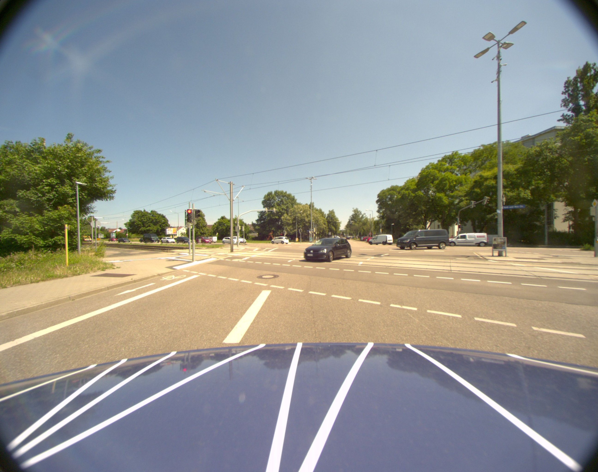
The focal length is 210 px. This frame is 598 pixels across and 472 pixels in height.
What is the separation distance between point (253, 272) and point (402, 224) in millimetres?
76511

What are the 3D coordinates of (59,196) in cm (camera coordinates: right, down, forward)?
(-1690, -298, 1477)

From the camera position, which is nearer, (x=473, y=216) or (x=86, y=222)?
(x=86, y=222)

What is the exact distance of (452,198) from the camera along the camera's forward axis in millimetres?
36347

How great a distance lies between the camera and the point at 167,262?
1337cm

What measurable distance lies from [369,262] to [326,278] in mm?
5933

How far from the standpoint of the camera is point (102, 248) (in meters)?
17.0

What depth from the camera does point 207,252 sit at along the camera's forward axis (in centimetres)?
2202

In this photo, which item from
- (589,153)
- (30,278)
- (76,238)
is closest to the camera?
(30,278)

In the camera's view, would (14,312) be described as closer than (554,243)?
Yes

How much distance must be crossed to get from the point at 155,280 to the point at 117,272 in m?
2.30

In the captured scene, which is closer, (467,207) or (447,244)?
(447,244)

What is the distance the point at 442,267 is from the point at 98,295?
554 inches

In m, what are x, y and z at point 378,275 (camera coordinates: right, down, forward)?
(3.28, 1.55, 8.79)

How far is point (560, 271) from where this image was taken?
9.26 meters

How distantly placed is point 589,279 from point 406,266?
6.10m

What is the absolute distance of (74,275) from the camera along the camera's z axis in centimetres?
791

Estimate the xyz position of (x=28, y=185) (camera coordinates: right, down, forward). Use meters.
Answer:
(-18.49, -3.62, 14.28)

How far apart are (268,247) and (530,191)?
115 feet

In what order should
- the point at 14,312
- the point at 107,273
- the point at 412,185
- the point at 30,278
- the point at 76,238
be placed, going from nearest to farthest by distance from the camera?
the point at 14,312
the point at 30,278
the point at 107,273
the point at 76,238
the point at 412,185

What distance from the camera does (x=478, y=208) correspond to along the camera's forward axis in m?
30.2

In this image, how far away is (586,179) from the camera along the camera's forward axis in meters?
23.3

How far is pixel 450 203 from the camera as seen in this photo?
118 feet
